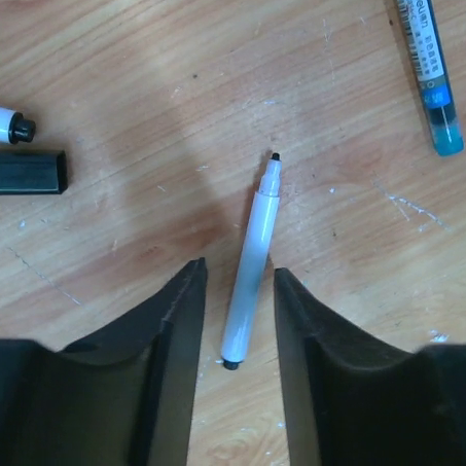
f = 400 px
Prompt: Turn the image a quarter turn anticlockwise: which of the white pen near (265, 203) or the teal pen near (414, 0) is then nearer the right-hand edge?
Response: The white pen

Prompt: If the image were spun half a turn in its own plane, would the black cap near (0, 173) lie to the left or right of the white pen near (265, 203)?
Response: Right

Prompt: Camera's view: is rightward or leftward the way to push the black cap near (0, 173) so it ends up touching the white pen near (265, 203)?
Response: Rightward

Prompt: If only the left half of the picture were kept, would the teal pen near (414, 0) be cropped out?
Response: Yes

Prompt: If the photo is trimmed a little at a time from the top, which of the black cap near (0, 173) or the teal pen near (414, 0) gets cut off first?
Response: The teal pen

